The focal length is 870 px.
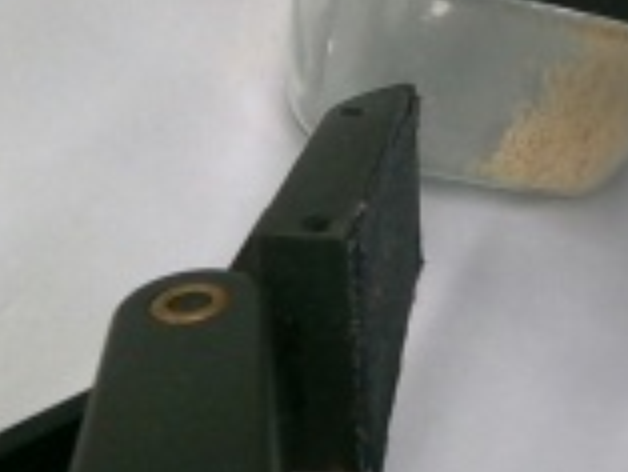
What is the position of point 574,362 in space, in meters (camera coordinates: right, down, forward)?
(0.051, 0.025, 0.168)

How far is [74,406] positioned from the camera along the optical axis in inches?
3.09

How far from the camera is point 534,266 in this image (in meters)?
0.175

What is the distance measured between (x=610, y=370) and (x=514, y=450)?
2.6cm

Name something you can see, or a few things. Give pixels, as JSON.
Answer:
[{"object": "clear jar", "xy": [550, 90]}]

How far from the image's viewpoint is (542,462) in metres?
0.161

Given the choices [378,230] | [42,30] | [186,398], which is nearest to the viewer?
[186,398]

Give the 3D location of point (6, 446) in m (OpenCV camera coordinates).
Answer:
(-0.023, 0.016, 0.075)

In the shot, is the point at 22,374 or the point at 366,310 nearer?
the point at 366,310

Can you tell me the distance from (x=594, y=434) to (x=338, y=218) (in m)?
0.108

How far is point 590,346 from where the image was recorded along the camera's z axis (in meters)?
0.170

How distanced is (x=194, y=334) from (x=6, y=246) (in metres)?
0.107

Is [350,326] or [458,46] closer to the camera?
[350,326]

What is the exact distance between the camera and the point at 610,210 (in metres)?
0.180

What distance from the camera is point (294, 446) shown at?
0.082m

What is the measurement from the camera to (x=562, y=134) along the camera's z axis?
0.152 m

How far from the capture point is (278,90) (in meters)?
0.184

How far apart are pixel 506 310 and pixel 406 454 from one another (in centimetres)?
3.4
